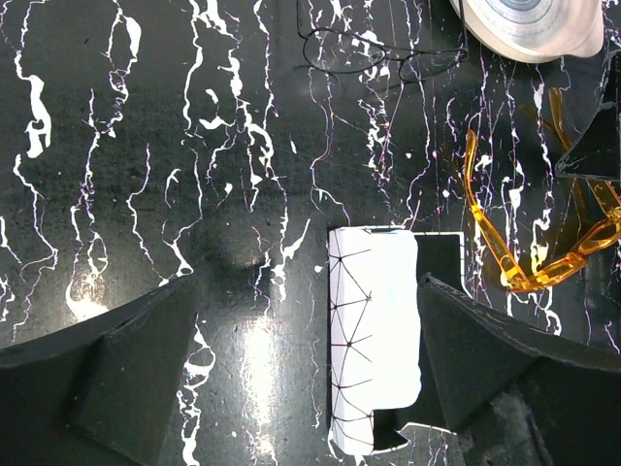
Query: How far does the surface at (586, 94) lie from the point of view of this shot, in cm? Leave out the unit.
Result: 39.8
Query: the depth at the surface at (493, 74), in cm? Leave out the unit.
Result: 35.8
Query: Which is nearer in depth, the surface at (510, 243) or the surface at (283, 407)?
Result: surface at (283, 407)
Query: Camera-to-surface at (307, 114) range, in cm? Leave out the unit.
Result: 29.6
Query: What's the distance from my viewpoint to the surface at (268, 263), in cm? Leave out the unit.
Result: 28.1
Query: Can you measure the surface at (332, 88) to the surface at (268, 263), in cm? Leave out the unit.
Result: 14.9
